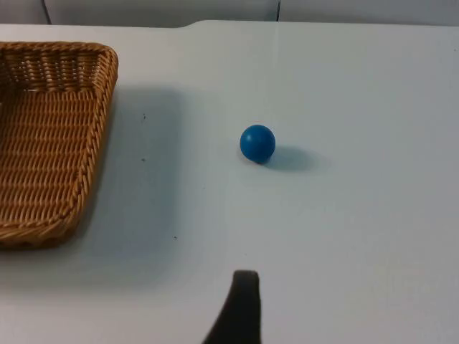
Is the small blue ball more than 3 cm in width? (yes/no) yes
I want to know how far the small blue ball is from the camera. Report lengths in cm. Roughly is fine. 50 cm
